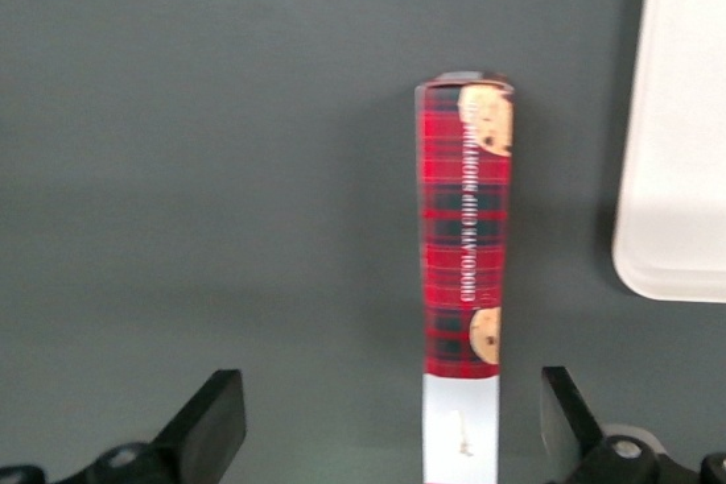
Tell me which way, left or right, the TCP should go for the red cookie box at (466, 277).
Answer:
Right
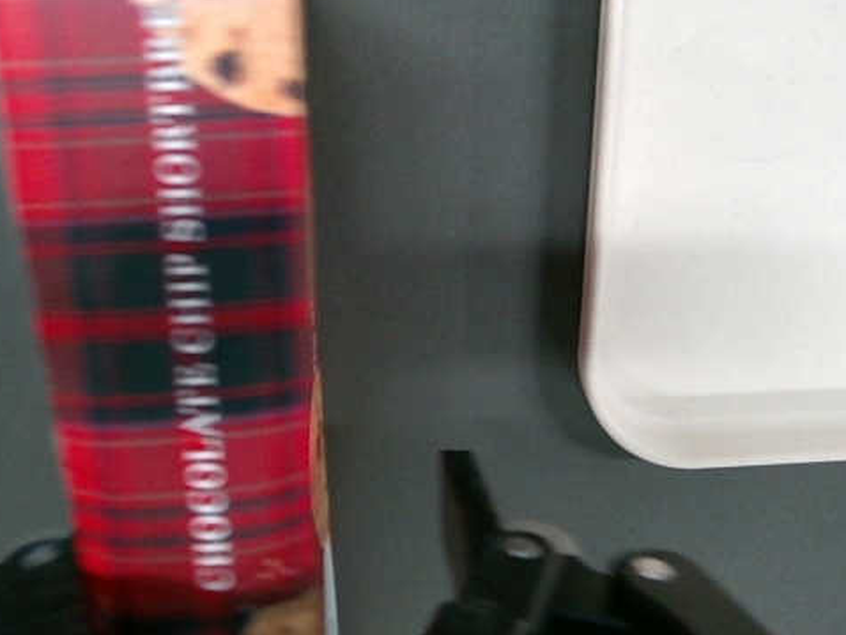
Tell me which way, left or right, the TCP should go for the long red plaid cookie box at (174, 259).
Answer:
Left
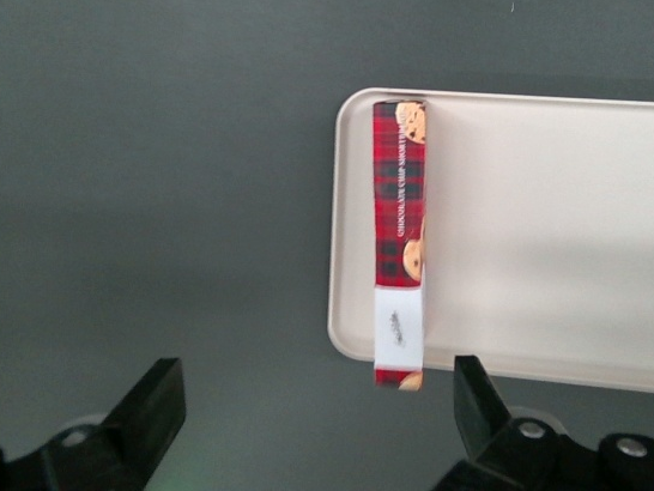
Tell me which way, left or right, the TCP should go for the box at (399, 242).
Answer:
Right
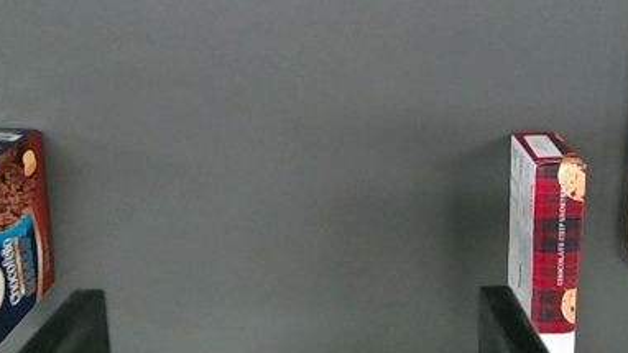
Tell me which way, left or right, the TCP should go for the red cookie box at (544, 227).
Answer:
Right
